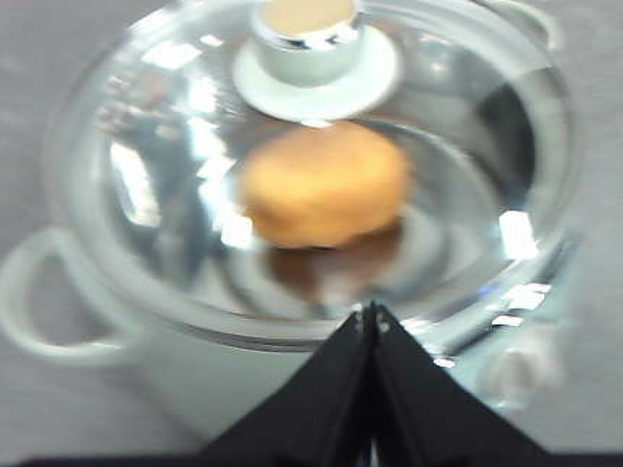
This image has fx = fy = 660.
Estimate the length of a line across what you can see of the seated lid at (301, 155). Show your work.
True span ≈ 23.2 cm
Endpoints: (50, 193), (570, 116)
Span in the image = √((570 - 50)² + (193 - 116)²) = 526 px
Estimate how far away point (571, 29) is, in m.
0.566
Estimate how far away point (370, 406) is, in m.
0.113
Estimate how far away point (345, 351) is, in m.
0.108
